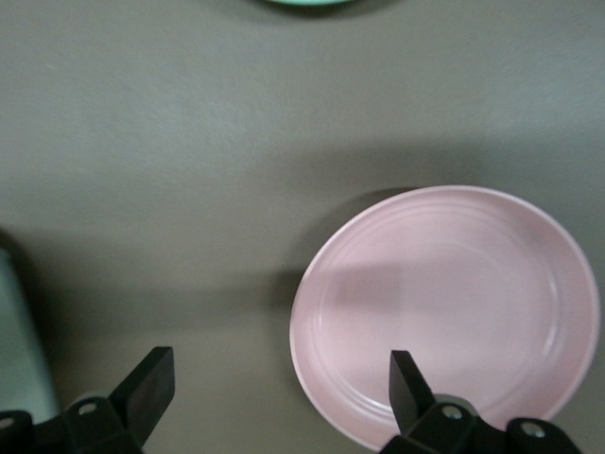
Prompt: my fingertips and the pink plate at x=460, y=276, less than 29 centimetres apart? Reply YES or NO.
Response: YES.

